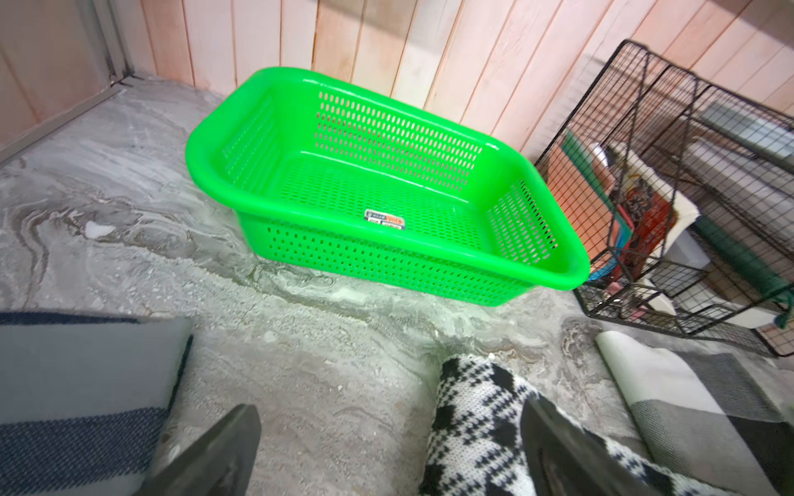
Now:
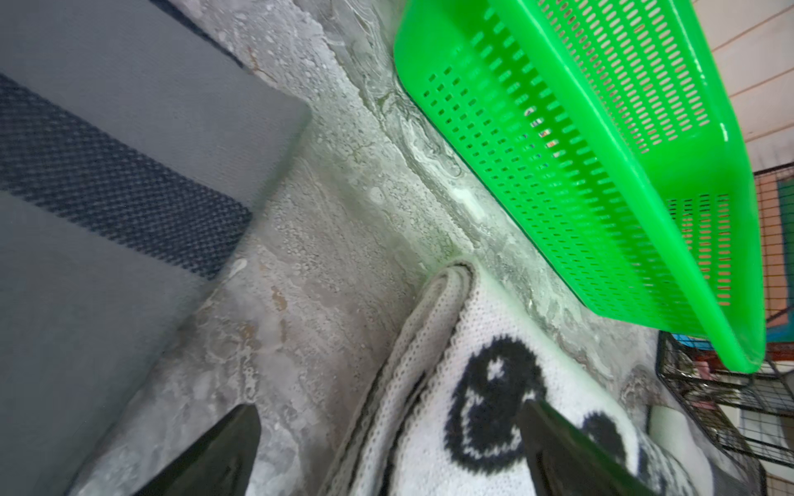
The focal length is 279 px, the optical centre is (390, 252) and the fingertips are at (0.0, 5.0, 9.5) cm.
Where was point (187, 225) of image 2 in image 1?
[117, 445]
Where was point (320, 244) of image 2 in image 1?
[236, 397]
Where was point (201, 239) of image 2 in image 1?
[129, 448]
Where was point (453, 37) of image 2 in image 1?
[260, 226]
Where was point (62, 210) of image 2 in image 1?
[25, 488]
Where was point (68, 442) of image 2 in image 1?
out of view
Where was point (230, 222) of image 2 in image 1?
[148, 424]
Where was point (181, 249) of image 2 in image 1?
[116, 463]
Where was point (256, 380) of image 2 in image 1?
out of view
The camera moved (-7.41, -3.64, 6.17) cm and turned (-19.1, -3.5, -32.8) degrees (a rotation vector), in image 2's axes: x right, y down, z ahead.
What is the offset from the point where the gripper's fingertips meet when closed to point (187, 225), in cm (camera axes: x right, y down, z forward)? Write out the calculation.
In image 1: (117, 445)
Lens distortion: small
Corrected for the turn = (117, 445) rotated by (19.1, 3.5, 32.8) degrees = (136, 184)
Disparity in x = 136 - 187 = -51 px
Pixels from centre = 136 - 390 = -254 px
Depth = (focal length · move right - pixels from centre · move ahead) / disparity = (279 · (-7.41) - (-254) · 6.17) / (-51) = (-2067.39 - (-1567.18)) / (-51) = -500.21 / (-51) = 9.8 cm
Right of the camera = (x - centre x) · depth / focal length = (187 - 390) · 9.8 / 279 = -7.1 cm
Down from the camera = (y - centre y) · depth / focal length = (225 - 252) · 9.8 / 279 = -0.9 cm
From the fingertips = (right, down, depth) - fingertips = (-7.1, -0.9, 9.8) - (0.0, 5.0, 9.5) = (-7.1, -5.9, 0.3) cm
If I closed now, would that point be between the fingertips? no
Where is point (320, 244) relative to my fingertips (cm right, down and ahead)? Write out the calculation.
In image 1: (236, 397)
Lens distortion: small
Corrected for the turn = (236, 397) rotated by (19.1, 3.5, 32.8) degrees = (241, 206)
Disparity in x = 241 - 320 = -79 px
Pixels from centre = 241 - 390 = -149 px
Depth = (focal length · move right - pixels from centre · move ahead) / disparity = (279 · (-7.41) - (-149) · 6.17) / (-79) = (-2067.39 - (-919.33)) / (-79) = -1148.06 / (-79) = 14.5 cm
Right of the camera = (x - centre x) · depth / focal length = (320 - 390) · 14.5 / 279 = -3.6 cm
Down from the camera = (y - centre y) · depth / focal length = (244 - 252) · 14.5 / 279 = -0.4 cm
From the fingertips = (right, down, depth) - fingertips = (-3.6, -0.4, 14.5) - (0.0, 5.0, 9.5) = (-3.6, -5.4, 5.0) cm
If I closed now, would that point be between the fingertips? no
